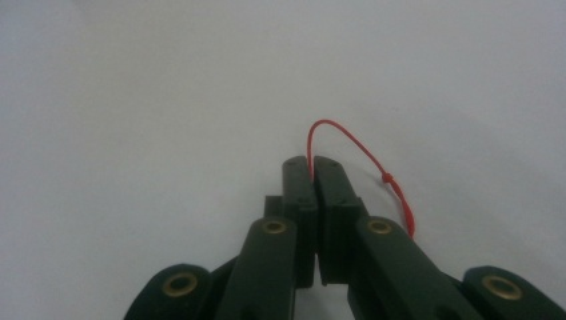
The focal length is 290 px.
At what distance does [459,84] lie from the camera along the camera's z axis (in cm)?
16.3

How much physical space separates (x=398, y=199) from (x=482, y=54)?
0.366 feet

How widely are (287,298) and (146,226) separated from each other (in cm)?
10.7

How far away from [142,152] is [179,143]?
0.065 feet

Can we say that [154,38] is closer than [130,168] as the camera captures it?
No

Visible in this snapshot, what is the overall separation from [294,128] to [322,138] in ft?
0.051

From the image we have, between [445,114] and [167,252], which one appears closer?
[167,252]

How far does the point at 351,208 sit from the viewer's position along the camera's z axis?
0.077m

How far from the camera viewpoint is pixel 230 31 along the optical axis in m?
0.190

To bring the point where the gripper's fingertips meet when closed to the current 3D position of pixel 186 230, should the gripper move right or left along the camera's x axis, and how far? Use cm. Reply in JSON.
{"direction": "left", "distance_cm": 5.3}

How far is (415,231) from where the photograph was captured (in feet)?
0.422

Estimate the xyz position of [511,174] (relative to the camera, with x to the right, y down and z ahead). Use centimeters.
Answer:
(11.1, 0.7, 13.9)

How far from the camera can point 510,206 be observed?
13.2cm

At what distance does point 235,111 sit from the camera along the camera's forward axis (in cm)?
16.0

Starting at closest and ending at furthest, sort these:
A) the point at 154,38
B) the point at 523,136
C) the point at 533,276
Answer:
the point at 533,276, the point at 523,136, the point at 154,38

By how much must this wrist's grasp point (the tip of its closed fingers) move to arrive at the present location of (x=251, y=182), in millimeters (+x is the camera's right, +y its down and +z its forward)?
(-24, 4, 30)

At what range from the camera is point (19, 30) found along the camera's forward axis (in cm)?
19.9

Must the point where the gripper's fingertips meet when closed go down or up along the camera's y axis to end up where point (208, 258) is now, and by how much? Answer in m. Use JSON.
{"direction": "down", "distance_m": 0.037}

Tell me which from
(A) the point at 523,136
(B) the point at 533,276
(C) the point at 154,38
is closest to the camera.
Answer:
(B) the point at 533,276

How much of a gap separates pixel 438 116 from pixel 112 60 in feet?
0.644

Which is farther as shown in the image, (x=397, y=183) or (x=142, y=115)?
(x=142, y=115)

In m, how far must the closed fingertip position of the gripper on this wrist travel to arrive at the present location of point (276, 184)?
0.031

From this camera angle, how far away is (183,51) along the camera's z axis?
0.183 metres

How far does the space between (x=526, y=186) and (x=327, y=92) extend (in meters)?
0.107

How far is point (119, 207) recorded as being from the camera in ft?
0.455

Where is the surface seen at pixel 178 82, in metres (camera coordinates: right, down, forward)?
(-0.062, -0.046, 0.171)

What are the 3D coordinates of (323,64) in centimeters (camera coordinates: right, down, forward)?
(2.5, -5.7, 17.3)
